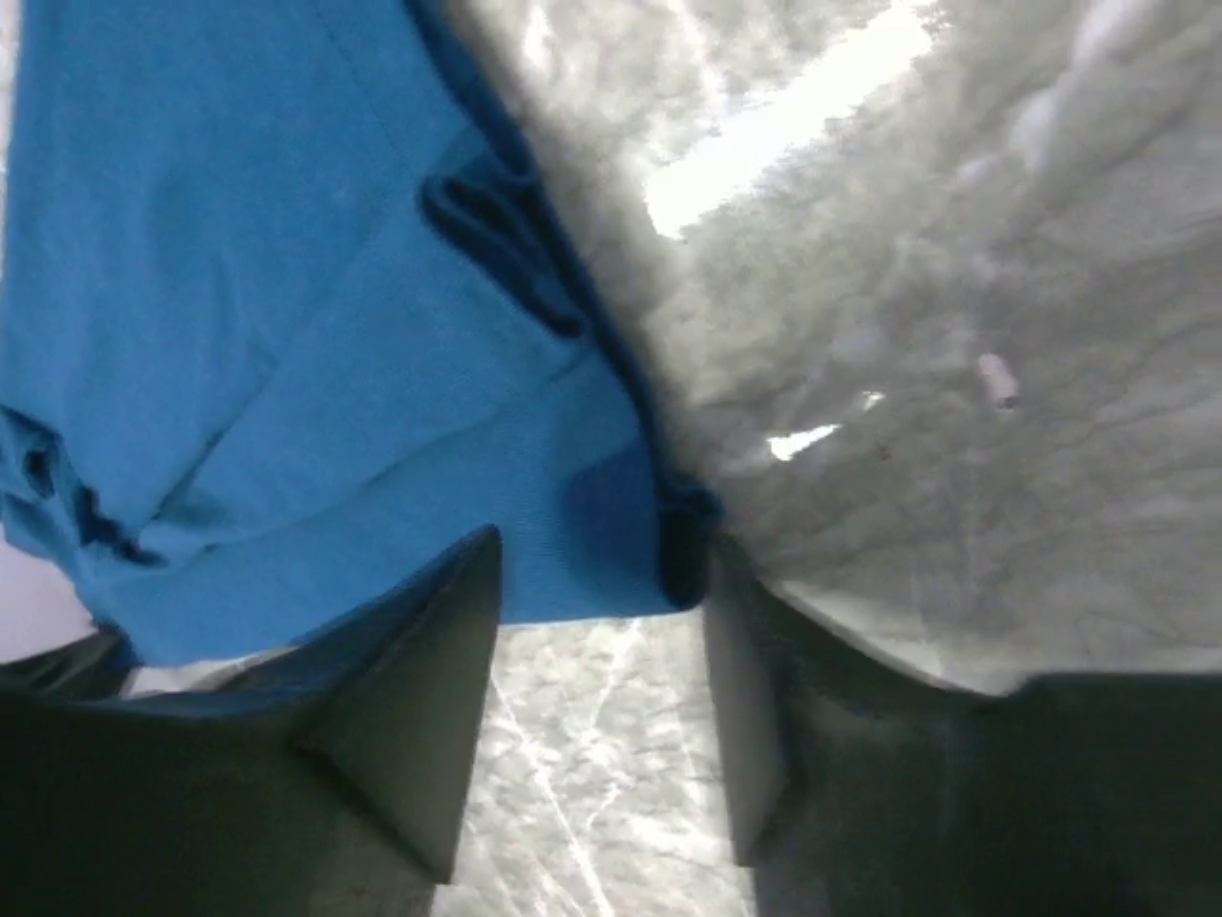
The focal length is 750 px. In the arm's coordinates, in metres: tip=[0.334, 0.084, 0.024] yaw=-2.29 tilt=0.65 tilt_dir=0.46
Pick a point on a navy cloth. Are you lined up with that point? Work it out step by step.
Navy cloth: pixel (312, 348)
Going straight down, the gripper lands at: (608, 539)
Offset right in the image ≈ -0.079 m
Offset up in the image ≈ 0.022 m
Image right, in the arm's axes = (cos(yaw), sin(yaw)) = (cos(-2.29), sin(-2.29)) = (-0.659, -0.752)
Image up, in the arm's axes = (-sin(yaw), cos(yaw)) = (0.752, -0.659)
Move = offset right * image right + offset up * image up = -0.079 * (-0.659, -0.752) + 0.022 * (0.752, -0.659) = (0.069, 0.045) m
New position = tip + move = (0.334, 0.084) + (0.069, 0.045) = (0.403, 0.129) m
Distance to move = sqrt(0.069^2 + 0.045^2) = 0.082 m
Lined up (within 0.02 m)? 0.082 >= 0.02, so no
